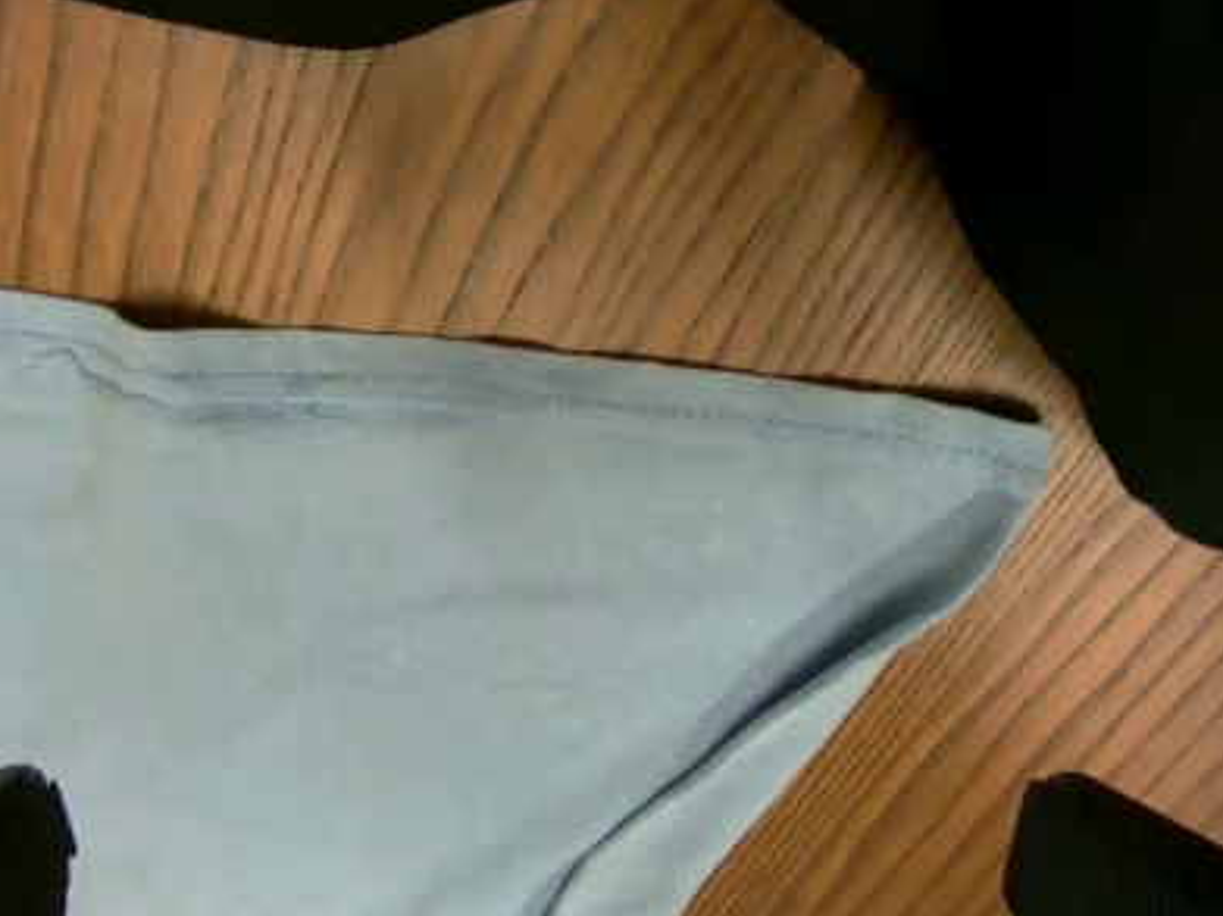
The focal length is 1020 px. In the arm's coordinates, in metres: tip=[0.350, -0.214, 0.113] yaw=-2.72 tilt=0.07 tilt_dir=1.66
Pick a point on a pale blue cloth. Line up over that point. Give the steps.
Pale blue cloth: at (426, 614)
Going straight down, the gripper lands at: (556, 343)
Gap right in the image ≈ -0.029 m
Gap up in the image ≈ -0.066 m
Image right, in the arm's axes = (cos(yaw), sin(yaw)) = (cos(-2.72), sin(-2.72)) = (-0.912, -0.409)
Image up, in the arm's axes = (-sin(yaw), cos(yaw)) = (0.409, -0.912)
Move = gap right × image right + gap up × image up = -0.029 × (-0.912, -0.409) + (-0.066) × (0.409, -0.912) = (-0.001, 0.072) m
Goal = tip + move = (0.350, -0.214) + (-0.001, 0.072) = (0.349, -0.142) m
Distance to move = √((-0.001)² + 0.072²) = 0.072 m
Lined up to begin with (within 0.02 m)? 0.072 ≥ 0.02, so no
